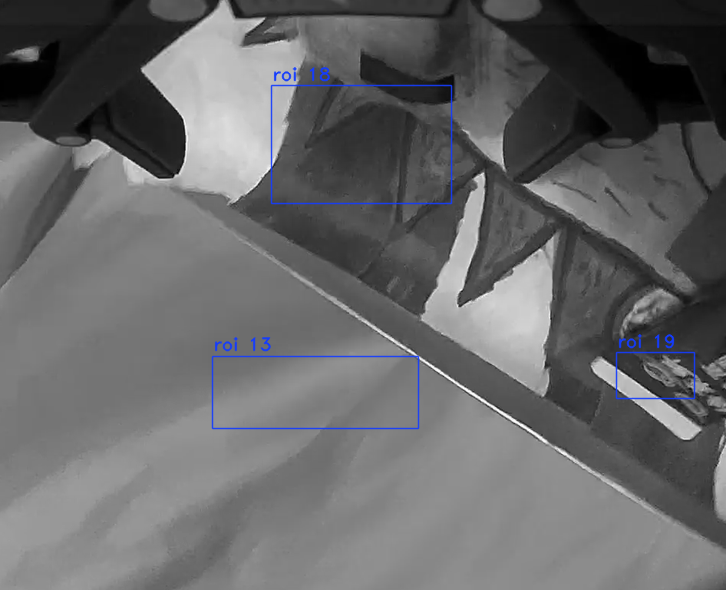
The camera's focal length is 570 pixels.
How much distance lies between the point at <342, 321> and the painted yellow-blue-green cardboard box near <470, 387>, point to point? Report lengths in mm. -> 101 mm
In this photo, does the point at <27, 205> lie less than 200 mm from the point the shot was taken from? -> nope
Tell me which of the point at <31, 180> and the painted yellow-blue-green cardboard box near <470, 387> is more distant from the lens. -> the point at <31, 180>
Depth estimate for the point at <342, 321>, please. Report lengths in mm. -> 292 mm
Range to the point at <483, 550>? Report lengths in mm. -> 240 mm
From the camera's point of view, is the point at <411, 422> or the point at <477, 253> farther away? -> the point at <411, 422>
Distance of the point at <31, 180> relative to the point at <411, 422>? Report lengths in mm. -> 390 mm
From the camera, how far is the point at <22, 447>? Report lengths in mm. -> 263 mm
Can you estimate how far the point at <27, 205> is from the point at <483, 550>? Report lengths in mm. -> 448 mm
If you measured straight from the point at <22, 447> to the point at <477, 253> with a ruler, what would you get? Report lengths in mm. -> 255 mm
